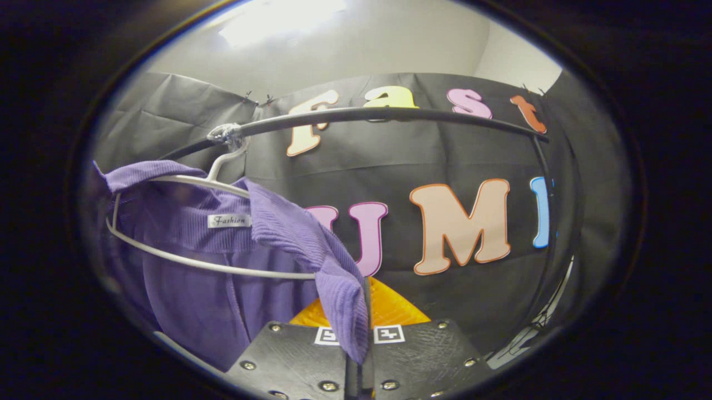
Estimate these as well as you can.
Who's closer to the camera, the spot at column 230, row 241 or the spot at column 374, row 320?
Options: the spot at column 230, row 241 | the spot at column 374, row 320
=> the spot at column 374, row 320
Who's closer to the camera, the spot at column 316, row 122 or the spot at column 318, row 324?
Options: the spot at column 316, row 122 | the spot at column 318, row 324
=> the spot at column 318, row 324
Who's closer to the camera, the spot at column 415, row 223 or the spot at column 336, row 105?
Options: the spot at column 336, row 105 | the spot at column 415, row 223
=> the spot at column 415, row 223
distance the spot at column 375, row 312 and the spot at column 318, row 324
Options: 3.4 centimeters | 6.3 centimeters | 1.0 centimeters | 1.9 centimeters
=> 3.4 centimeters
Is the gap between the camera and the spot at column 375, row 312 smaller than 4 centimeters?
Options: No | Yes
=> No
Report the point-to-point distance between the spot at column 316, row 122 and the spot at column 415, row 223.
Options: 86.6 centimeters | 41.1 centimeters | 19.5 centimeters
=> 41.1 centimeters
